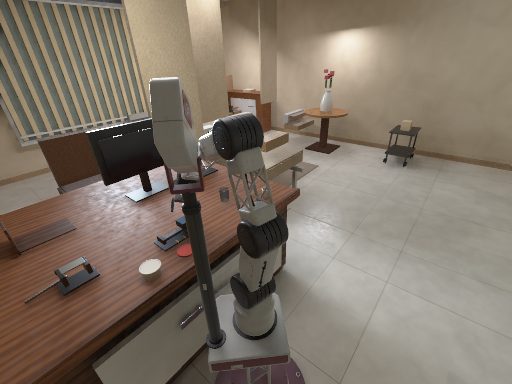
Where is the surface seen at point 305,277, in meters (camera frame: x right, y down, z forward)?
(0.452, 0.781, 2.300)

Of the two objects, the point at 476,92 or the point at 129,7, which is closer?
the point at 129,7

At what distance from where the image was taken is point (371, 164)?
14.806 ft

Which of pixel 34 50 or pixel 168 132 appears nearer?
pixel 168 132

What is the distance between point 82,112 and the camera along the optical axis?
4832mm

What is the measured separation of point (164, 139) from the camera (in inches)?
22.39

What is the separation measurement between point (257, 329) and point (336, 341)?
995 millimetres

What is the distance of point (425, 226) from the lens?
288.9 cm

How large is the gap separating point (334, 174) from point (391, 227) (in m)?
1.50

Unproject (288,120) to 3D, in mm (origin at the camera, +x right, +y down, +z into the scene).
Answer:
(700, -1541, 5425)

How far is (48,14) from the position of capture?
4.10m

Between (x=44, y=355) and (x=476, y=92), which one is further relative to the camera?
(x=476, y=92)

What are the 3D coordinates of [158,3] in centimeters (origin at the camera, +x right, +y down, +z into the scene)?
(-76.7, -148.3, 198.1)

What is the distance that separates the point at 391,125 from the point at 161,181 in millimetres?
4600

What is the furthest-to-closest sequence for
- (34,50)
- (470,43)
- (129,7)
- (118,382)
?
(34,50)
(470,43)
(129,7)
(118,382)

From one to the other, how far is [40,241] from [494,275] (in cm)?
352.4

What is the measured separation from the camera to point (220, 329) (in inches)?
43.08

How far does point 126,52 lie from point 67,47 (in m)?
1.05

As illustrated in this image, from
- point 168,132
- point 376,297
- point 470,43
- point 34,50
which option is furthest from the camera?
point 34,50

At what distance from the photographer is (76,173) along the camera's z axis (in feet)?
9.66

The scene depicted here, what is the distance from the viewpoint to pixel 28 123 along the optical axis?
4284mm

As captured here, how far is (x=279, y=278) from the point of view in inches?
90.59

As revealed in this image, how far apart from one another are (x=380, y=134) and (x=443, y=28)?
6.155 feet
